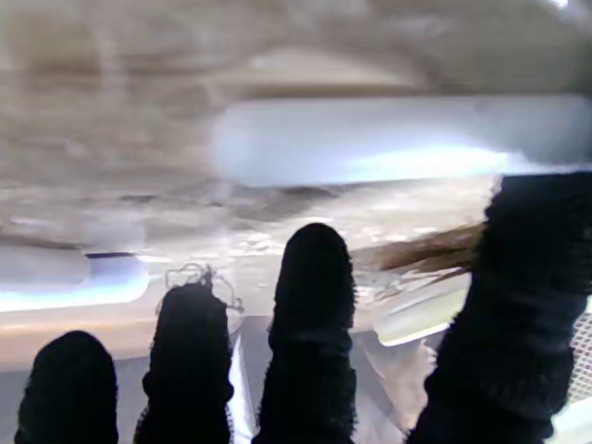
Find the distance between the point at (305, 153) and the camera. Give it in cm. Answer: Close to 7.9 centimetres.
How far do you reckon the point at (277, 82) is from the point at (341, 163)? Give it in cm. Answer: Somewhere around 1.9 centimetres.
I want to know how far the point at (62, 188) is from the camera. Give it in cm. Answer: 9.2 centimetres.
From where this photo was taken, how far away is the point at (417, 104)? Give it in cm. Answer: I'd estimate 7.4 centimetres.
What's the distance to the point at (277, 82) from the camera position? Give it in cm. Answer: About 6.6 centimetres from the camera.
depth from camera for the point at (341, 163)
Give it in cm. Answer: Estimated at 8.1 centimetres.
